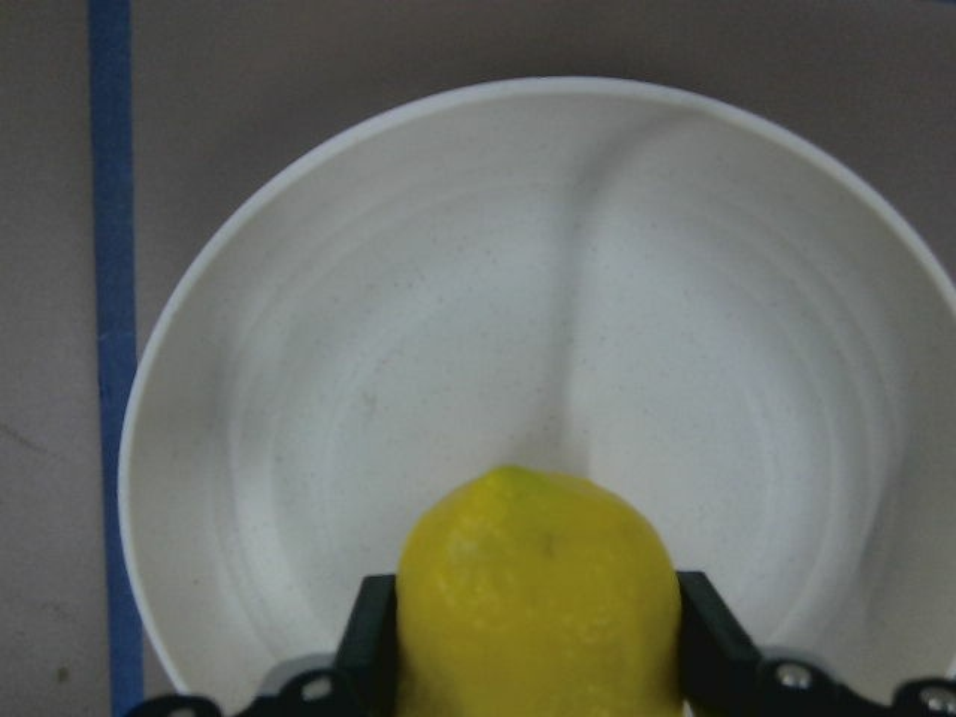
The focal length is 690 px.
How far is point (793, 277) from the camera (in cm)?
15.7
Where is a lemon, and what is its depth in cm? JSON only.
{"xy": [539, 596], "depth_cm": 11.8}
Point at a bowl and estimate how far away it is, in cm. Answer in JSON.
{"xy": [616, 283], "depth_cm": 16.4}
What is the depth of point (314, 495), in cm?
18.0
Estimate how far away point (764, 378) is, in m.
0.17
